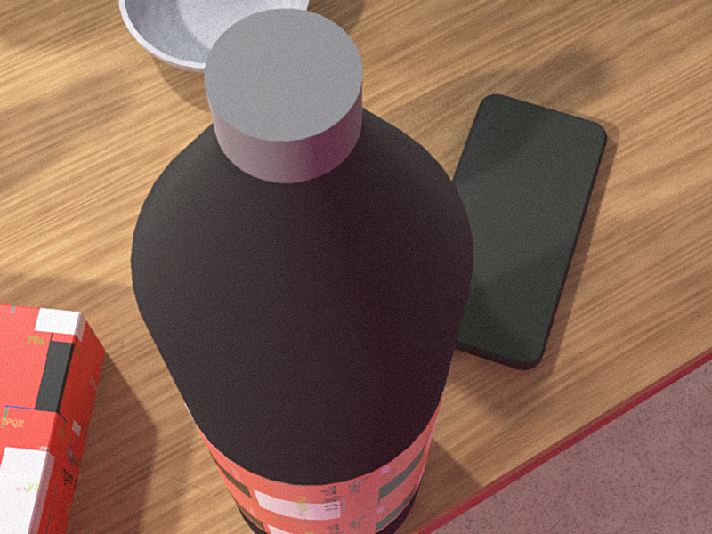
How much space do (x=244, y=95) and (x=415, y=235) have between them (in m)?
0.061

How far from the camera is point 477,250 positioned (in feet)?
1.701

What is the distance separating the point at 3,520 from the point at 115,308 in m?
0.125

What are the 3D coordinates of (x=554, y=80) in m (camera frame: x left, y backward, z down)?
(-0.107, -0.569, -0.100)

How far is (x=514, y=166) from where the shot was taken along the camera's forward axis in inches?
21.17

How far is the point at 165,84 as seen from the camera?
1.863ft

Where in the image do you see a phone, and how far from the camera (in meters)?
[522,222], 0.525 meters

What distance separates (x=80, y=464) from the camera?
48.2 cm

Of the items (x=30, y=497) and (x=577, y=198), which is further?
(x=577, y=198)

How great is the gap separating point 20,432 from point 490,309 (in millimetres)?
220

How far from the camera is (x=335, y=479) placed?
1.048ft

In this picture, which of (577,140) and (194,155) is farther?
(577,140)

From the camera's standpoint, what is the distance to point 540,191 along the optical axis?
1.745 feet

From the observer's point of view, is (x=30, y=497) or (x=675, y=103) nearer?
(x=30, y=497)

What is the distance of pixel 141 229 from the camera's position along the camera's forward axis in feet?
0.871

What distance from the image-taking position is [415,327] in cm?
25.1

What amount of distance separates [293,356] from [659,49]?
1.331 ft

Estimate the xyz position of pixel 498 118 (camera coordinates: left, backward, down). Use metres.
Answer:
(-0.074, -0.549, -0.077)
